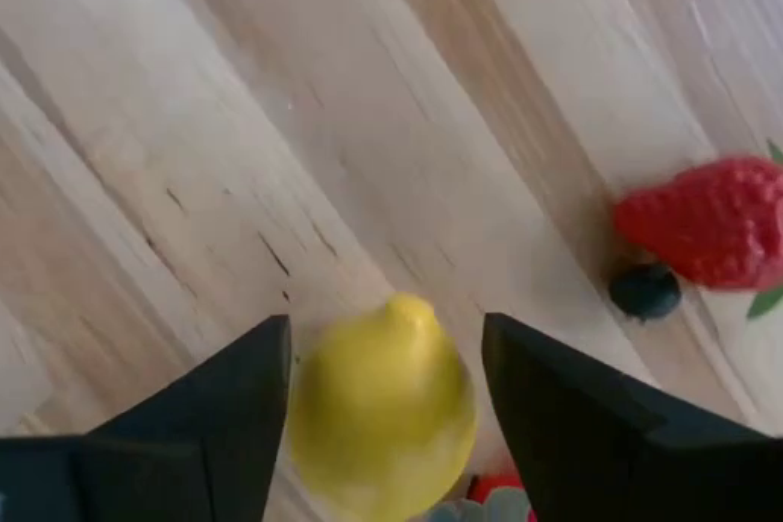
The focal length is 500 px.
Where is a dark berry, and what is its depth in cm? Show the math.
Pixel: (645, 292)
Opposite edges: (639, 265), (650, 318)
Span in pixels = √((650 − 639)² + (318 − 265)²) = 54 px
True span ≈ 1.4 cm
Depth = focal length × true span / span in pixels = 500 × 1.4 / 54 = 13.0 cm
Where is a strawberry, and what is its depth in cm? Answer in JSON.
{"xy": [716, 217], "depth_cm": 10.5}
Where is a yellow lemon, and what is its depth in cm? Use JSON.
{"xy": [381, 408], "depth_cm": 10.0}
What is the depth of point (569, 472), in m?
0.07
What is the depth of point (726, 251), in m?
0.10
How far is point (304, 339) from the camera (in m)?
0.14
